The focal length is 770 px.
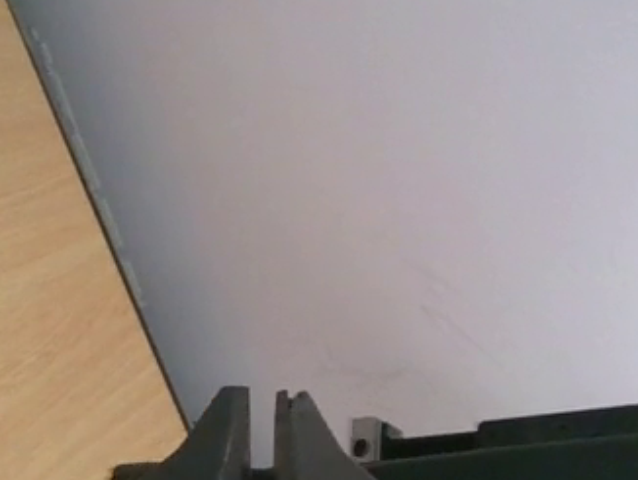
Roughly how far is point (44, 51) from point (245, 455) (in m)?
0.705

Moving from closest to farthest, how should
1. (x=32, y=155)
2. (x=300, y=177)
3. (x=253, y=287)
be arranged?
(x=32, y=155)
(x=300, y=177)
(x=253, y=287)

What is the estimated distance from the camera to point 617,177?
0.625m

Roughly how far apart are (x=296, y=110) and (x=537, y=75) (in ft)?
0.649

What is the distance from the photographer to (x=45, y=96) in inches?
26.16

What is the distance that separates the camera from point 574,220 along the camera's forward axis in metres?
0.644

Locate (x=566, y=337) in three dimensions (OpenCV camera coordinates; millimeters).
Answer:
(212, 84, 673)

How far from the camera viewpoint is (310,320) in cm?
74.0

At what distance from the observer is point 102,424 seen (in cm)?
62.2

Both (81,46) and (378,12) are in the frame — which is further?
(81,46)

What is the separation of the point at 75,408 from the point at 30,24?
0.372 metres

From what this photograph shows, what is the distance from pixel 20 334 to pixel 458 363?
15.16 inches

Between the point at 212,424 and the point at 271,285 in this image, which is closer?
the point at 212,424

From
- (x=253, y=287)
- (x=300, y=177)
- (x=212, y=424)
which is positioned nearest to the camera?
(x=212, y=424)

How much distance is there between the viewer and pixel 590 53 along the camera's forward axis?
1.985 ft

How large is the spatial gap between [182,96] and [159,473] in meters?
0.643

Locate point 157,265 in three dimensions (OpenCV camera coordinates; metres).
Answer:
(-0.164, 0.025, 0.769)

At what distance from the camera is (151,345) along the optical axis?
72.3cm

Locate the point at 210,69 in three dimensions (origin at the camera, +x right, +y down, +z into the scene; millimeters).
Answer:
(-97, -150, 693)

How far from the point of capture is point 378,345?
727 millimetres

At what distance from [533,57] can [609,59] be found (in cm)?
5.4

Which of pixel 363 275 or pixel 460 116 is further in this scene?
pixel 363 275

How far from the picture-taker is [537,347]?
68.4 centimetres
